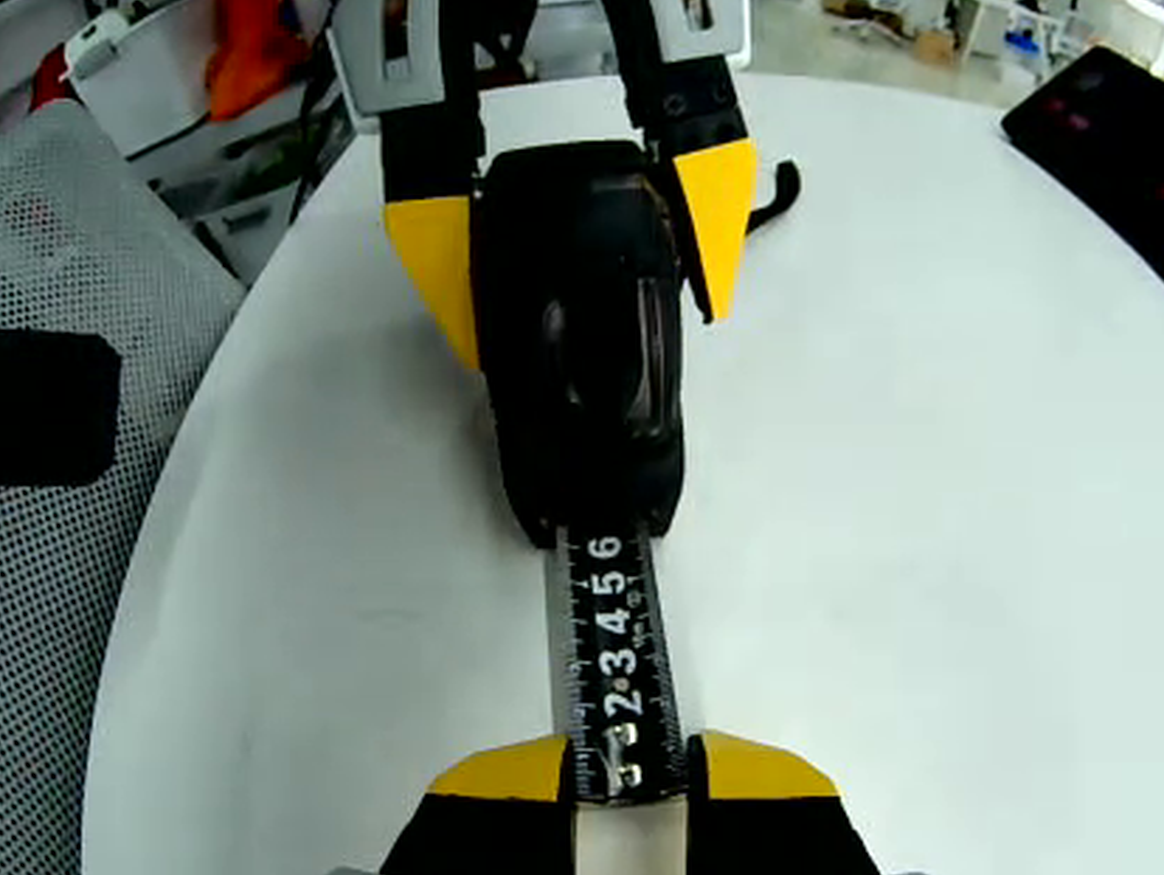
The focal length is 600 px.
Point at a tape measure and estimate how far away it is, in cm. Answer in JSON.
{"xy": [622, 727], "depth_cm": 11.4}
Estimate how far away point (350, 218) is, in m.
0.291
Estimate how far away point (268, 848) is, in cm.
10.4
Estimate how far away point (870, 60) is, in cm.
253.2
